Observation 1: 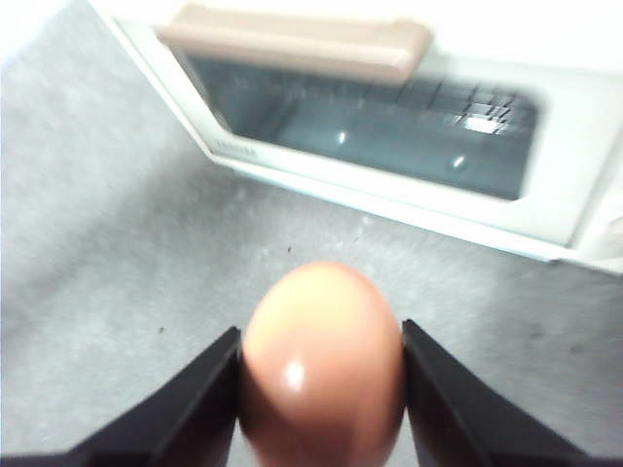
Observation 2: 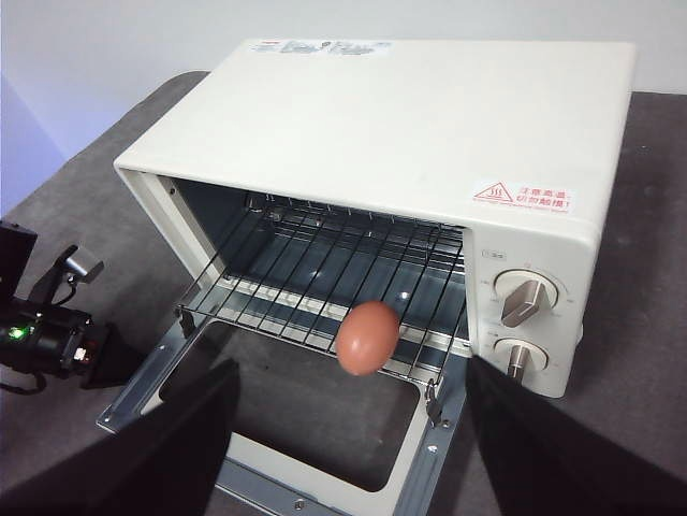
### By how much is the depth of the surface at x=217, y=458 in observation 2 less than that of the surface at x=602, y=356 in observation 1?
6.5 inches

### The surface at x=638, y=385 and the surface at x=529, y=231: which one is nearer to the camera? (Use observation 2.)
the surface at x=529, y=231

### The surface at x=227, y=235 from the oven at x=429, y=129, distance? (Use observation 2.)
10.0 inches

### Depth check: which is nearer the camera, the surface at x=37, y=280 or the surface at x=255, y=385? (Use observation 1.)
the surface at x=255, y=385

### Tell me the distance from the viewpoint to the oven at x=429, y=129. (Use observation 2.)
13.1 inches

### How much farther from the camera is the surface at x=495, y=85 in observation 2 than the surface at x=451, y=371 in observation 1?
10.3 inches

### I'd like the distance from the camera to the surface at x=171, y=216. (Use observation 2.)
17.3 inches

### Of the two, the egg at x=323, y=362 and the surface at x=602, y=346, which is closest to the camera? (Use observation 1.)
the egg at x=323, y=362

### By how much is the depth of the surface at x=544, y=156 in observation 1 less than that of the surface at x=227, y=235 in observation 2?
11.1 inches

